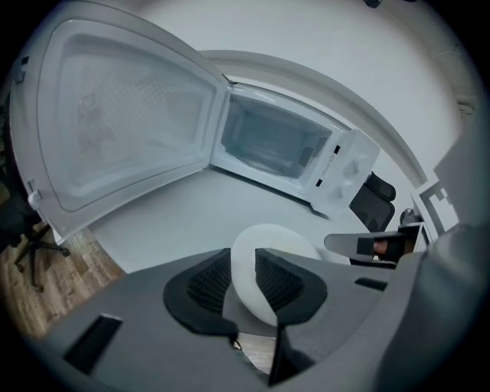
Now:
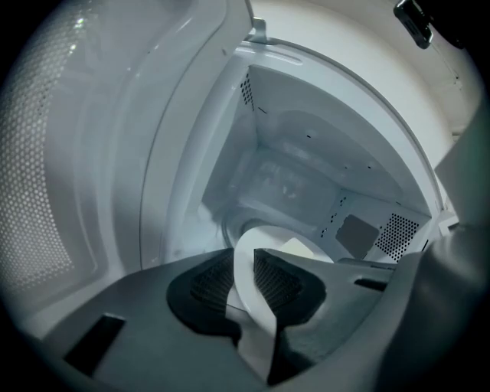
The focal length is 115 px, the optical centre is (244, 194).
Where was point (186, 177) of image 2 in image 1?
[219, 126]
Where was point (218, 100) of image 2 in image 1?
[224, 106]
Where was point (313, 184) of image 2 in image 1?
[284, 133]
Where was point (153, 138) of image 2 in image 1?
[214, 117]
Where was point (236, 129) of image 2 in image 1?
[231, 110]
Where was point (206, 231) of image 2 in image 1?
[224, 152]
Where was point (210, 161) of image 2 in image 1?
[224, 122]
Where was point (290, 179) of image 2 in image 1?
[269, 131]
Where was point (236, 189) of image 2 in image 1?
[237, 141]
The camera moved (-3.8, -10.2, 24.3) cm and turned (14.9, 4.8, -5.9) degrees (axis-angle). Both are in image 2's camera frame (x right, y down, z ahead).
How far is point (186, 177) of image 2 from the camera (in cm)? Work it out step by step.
Match in image 1: (219, 126)
Lens distortion: too large to triangulate
Depth ≈ 7.5 cm
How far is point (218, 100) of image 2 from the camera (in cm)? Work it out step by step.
Match in image 1: (224, 106)
Lens distortion: too large to triangulate
Depth ≈ 6.2 cm
